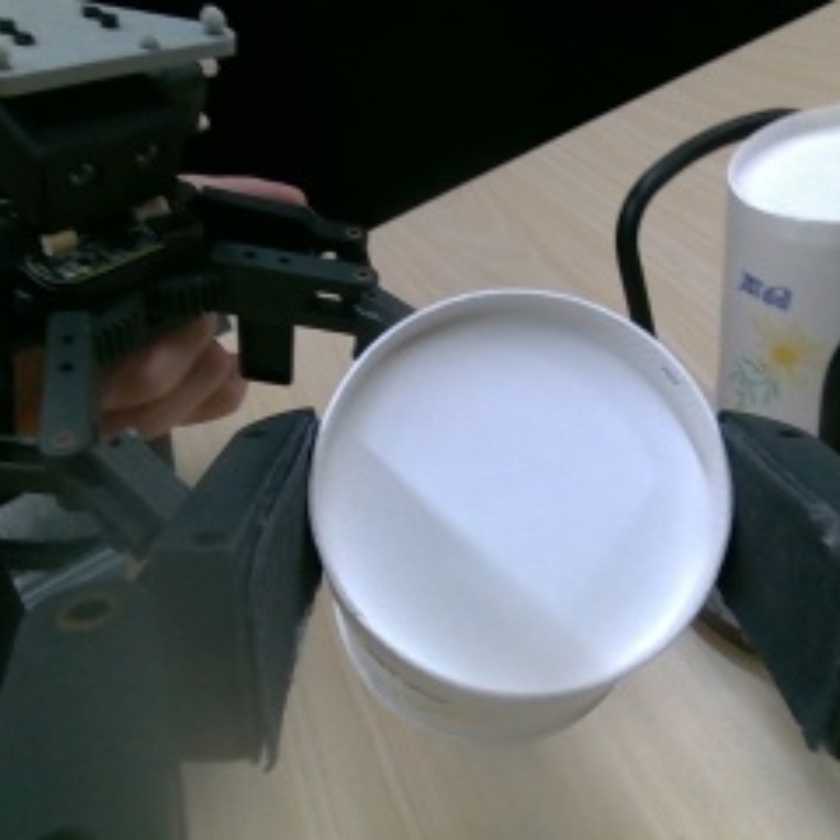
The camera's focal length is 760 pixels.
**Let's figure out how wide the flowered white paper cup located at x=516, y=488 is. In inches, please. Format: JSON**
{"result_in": 1.9}

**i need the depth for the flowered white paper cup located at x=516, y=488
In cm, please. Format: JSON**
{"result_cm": 9.0}

